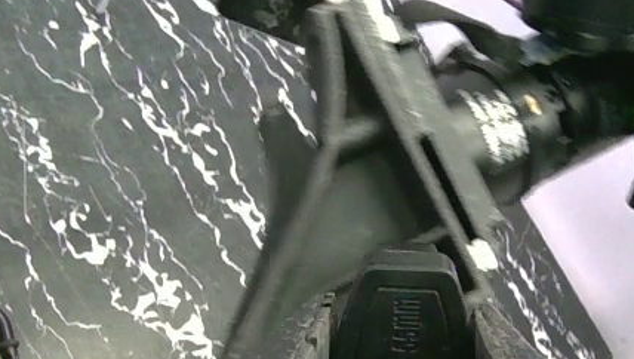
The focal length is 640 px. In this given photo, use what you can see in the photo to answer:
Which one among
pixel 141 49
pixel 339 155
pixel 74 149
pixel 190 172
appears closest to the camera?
pixel 339 155

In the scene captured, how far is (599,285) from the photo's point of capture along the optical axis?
77.9cm

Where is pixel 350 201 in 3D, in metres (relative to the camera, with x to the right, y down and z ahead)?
(0.011, 0.007, 0.195)

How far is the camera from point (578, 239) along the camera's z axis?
0.787m

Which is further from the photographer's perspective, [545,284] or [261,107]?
[545,284]

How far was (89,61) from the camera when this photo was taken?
54.5cm

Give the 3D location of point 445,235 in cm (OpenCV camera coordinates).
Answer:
(3.8, 1.6, 18.6)

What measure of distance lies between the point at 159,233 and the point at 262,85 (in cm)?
20.7

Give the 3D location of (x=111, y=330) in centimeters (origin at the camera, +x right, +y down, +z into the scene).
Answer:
(-13.3, 10.0, 43.7)

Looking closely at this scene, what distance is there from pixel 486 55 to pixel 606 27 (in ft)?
0.150

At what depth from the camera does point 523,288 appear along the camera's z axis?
2.329 feet

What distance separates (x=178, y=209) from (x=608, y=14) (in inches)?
14.65

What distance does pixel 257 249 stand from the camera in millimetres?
534

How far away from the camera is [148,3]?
615 mm

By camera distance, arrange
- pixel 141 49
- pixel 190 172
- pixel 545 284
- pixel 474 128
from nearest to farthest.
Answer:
pixel 474 128 → pixel 190 172 → pixel 141 49 → pixel 545 284

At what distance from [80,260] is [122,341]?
6.2 centimetres

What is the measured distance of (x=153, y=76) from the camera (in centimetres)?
57.2

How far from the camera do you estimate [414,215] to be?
19.6 centimetres

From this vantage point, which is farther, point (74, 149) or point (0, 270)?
point (74, 149)

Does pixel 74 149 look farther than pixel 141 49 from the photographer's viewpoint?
No

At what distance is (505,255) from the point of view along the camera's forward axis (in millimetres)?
723

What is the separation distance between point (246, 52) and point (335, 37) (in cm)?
47.0

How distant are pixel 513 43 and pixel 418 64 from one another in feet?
0.197
